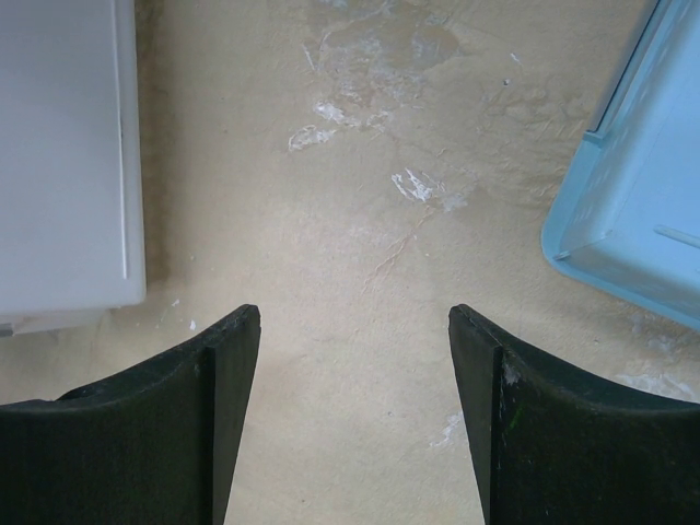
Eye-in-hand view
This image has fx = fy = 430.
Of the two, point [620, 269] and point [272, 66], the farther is point [272, 66].
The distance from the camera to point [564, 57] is 0.214 meters.
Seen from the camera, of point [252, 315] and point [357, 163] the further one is point [357, 163].
